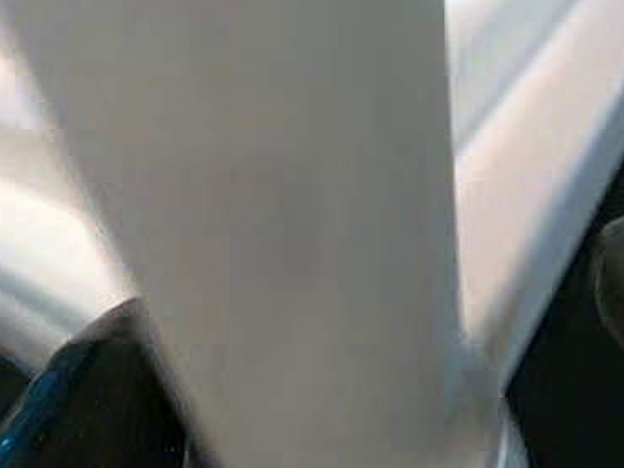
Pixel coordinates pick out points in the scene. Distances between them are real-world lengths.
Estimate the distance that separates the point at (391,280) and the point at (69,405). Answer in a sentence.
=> That's roughly 3.3 cm.
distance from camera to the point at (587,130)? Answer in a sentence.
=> The point at (587,130) sits about 17.4 cm away.
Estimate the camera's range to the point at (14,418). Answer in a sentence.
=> The camera is 6.7 cm from the point at (14,418).
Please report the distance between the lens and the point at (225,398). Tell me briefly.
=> Roughly 7.1 cm.
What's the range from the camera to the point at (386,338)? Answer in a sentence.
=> I'd estimate 6.5 cm.
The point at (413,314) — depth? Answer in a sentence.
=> That's 6.7 cm.
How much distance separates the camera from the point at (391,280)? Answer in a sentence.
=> I'd say 6.2 cm.
